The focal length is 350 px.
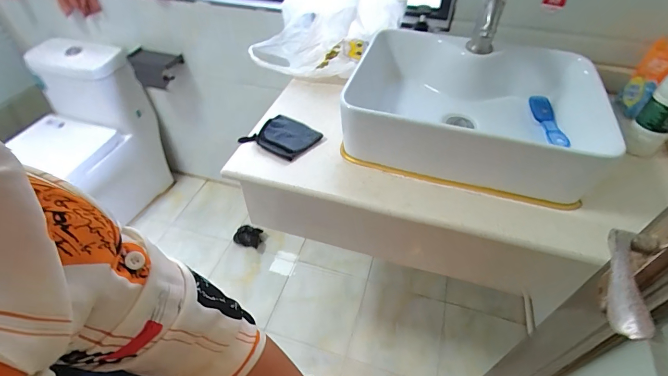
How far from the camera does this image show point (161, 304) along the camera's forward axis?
0.26 meters

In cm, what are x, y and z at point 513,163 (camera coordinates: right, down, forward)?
(31.4, -4.2, 60.3)

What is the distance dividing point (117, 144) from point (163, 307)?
1.22m

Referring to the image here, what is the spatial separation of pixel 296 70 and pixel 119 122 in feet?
2.38

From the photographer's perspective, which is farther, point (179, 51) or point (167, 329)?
point (179, 51)

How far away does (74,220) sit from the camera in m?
0.20

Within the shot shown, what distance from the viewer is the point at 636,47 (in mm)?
1007

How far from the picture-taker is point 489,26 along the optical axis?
0.65m

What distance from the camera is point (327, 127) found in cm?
82.8

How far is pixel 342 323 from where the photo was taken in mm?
1203

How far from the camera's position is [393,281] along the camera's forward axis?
4.327 feet

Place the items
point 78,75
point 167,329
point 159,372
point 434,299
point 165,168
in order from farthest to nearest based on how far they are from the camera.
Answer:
point 165,168, point 434,299, point 78,75, point 159,372, point 167,329

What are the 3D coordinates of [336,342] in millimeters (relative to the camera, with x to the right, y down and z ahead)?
(7, 519, 1161)

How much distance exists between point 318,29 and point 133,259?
0.72 metres

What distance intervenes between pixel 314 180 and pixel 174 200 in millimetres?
1049

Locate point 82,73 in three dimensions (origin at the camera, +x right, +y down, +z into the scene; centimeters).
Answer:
(-77.2, -35.0, 106.1)

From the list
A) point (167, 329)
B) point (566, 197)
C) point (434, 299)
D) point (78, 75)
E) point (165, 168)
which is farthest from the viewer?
point (165, 168)

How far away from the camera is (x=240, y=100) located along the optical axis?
1.22m

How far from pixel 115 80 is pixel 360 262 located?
3.485ft

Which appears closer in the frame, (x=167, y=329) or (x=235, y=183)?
(x=167, y=329)

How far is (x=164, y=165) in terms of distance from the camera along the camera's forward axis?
4.805 ft

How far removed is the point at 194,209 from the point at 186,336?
128.3cm

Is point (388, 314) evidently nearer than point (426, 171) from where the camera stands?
No
